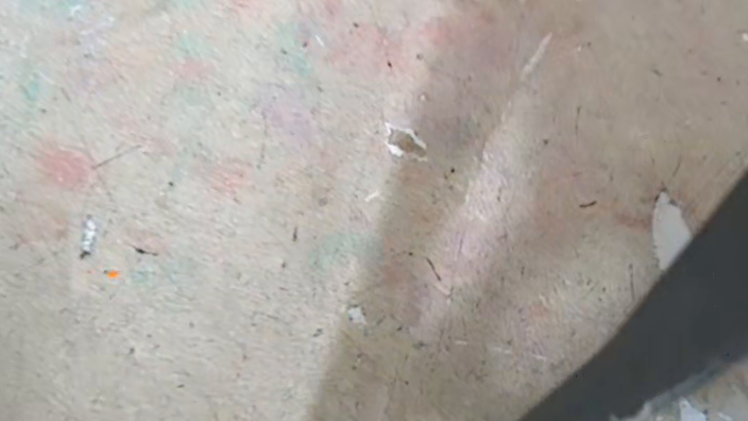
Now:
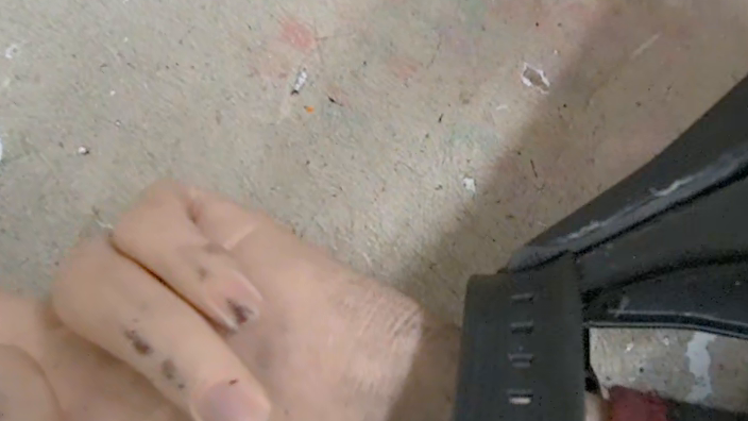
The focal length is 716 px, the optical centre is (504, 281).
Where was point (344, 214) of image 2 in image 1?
[202, 407]
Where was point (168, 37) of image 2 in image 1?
out of view
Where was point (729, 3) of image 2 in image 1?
out of view
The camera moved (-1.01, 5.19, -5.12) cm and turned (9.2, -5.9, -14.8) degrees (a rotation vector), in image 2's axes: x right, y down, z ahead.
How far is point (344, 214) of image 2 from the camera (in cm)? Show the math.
Same point in image 1: (202, 407)
Lens distortion: small, but non-square pixels can throw off triangulation
Estimated depth ≈ 20.4 cm
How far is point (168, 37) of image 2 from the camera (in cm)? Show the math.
Same point in image 1: out of view, so can't triangulate
Estimated depth ≈ 21.8 cm
